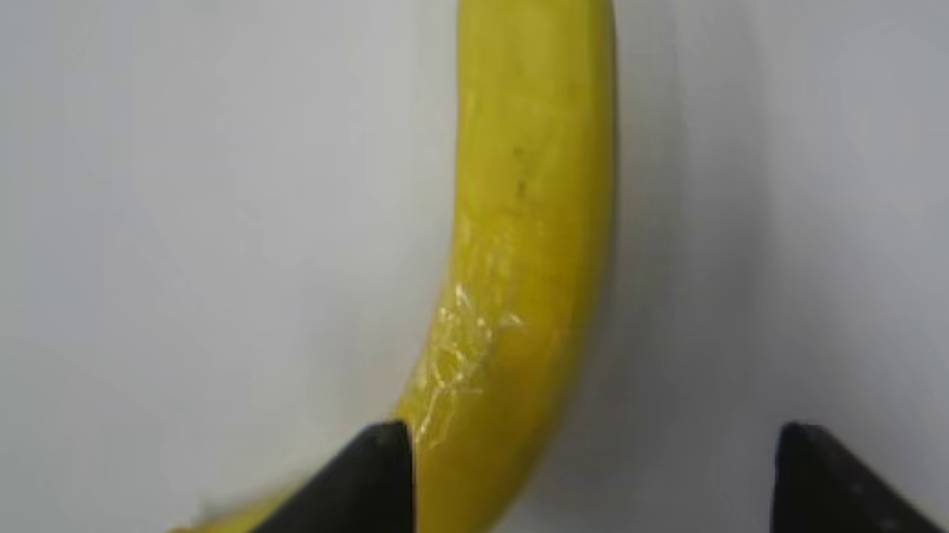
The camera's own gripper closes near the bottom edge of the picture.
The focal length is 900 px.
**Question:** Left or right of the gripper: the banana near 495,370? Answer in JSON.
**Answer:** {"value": "left"}

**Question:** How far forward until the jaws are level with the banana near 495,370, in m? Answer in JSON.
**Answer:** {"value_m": 0.074}

